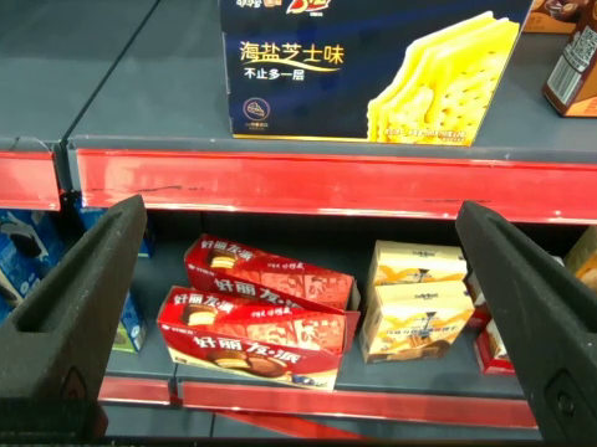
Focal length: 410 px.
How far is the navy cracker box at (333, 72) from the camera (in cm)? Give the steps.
Real size ≈ 15.8 cm
Opposite edges: (226, 72), (501, 72)
Size in the image = 501 - 226 = 275 px
Depth = focal length · real size / size in the image = 410 · 15.8 / 275 = 23.6 cm
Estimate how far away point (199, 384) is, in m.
0.576
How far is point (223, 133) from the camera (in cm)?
28.0
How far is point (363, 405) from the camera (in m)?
0.569
